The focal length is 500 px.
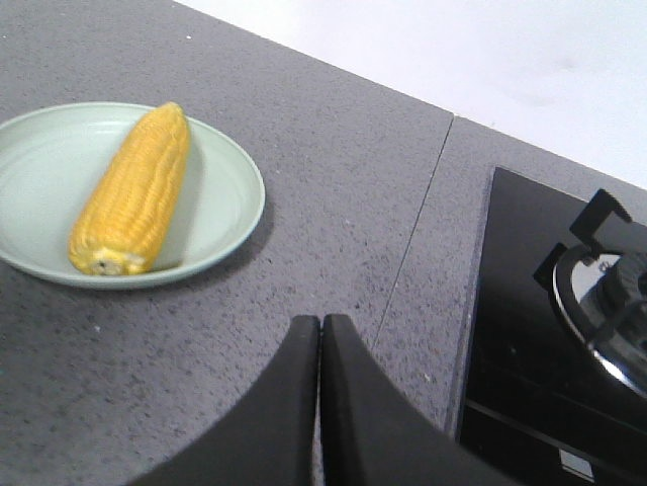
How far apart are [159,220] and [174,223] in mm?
51

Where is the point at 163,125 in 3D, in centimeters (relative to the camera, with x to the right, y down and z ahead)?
(-11.6, -7.5, 36.4)

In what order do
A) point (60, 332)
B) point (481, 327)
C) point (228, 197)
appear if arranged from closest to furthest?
point (60, 332) → point (481, 327) → point (228, 197)

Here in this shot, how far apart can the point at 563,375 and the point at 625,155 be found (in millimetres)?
379

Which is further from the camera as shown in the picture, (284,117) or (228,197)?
(284,117)

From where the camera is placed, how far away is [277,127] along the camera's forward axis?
19.93 inches

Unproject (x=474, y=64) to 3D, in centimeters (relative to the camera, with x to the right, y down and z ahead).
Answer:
(18.2, -19.7, 60.4)

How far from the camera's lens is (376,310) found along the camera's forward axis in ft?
1.160

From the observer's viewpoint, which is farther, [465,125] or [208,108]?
[465,125]

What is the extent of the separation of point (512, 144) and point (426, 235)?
0.258 meters

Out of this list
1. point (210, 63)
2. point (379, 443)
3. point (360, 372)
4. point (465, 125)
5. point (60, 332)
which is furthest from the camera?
point (465, 125)

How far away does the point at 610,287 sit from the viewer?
1.298ft

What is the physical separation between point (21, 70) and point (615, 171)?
26.06 inches

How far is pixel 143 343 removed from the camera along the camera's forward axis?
11.30 inches

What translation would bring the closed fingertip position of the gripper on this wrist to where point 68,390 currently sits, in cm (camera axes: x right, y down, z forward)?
(-13.0, 5.3, 13.7)

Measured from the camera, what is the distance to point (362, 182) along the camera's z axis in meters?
0.470

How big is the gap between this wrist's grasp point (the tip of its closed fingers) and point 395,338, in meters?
0.228

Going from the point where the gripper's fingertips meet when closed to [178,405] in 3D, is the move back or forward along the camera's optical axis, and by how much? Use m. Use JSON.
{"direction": "forward", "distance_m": 0.145}

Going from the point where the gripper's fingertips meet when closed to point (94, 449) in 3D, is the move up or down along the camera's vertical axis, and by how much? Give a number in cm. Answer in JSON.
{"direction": "down", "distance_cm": 7.5}

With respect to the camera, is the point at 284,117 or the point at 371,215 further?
the point at 284,117

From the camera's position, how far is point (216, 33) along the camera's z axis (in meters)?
0.636

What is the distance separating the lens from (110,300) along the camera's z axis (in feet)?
0.995

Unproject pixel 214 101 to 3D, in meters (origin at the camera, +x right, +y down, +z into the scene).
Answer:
(-0.111, -0.129, 0.512)

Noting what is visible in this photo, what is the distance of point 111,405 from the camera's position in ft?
0.843

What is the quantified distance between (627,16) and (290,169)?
39.4 centimetres

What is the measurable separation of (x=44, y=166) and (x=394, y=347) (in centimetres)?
27.9

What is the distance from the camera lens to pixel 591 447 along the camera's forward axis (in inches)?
12.10
